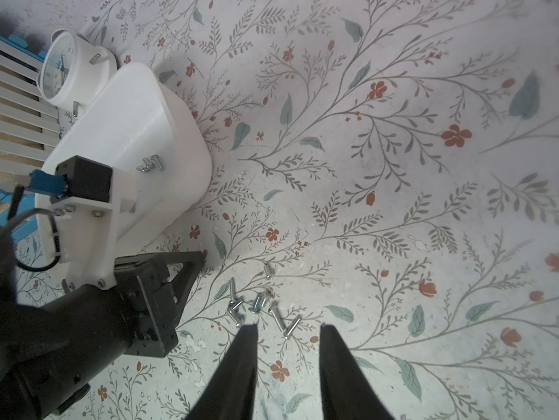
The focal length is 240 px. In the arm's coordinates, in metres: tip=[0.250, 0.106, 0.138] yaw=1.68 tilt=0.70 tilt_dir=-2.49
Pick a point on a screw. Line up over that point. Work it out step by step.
Screw: pixel (295, 322)
Going straight down, the gripper lands at: (346, 283)
Offset right in the image ~ -0.047 m
Offset up in the image ~ -0.036 m
Image right, in the arm's axes = (cos(yaw), sin(yaw)) = (cos(1.68), sin(1.68)) = (-0.109, 0.994)
Image up, in the arm's axes = (-sin(yaw), cos(yaw)) = (-0.994, -0.109)
Move = offset right * image right + offset up * image up = -0.047 * (-0.109, 0.994) + (-0.036) * (-0.994, -0.109) = (0.041, -0.043) m
New position = tip + move = (0.250, 0.106) + (0.041, -0.043) = (0.291, 0.063) m
Length of the move = sqrt(0.041**2 + (-0.043)**2) = 0.059 m
Lined up to begin with (within 0.02 m)? 0.059 >= 0.02, so no
